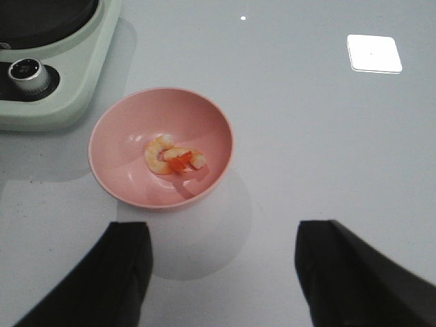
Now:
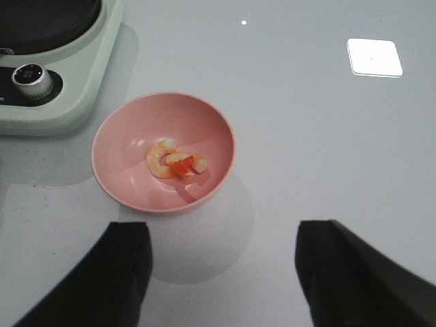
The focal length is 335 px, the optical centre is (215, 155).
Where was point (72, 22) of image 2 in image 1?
[69, 16]
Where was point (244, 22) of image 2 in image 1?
[243, 18]
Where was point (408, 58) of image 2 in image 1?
[408, 55]
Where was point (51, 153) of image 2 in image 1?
[48, 149]
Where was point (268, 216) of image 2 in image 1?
[266, 213]
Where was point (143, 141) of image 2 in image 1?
[141, 136]
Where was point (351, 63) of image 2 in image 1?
[351, 59]
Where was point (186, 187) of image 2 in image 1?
[184, 183]
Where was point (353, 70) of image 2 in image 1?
[353, 66]
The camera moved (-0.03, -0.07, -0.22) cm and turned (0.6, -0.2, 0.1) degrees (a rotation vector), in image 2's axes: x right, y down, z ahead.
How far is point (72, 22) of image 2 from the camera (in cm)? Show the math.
Match in image 1: (69, 16)
Lens distortion: small
Without the rotation = (69, 16) rotated by (-0.6, 0.2, -0.1) degrees = (71, 21)
Shift in x = 71 - 72 = -1 px, too small to triangulate
Depth by eye ≈ 38.3 cm
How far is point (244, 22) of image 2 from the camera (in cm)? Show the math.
Match in image 1: (243, 18)
Lens distortion: small
Without the rotation = (243, 18) rotated by (-0.6, 0.2, -0.1) degrees = (244, 22)
Shift in x = 244 - 244 = 0 px, too small to triangulate
Depth by eye ≈ 50.6 cm
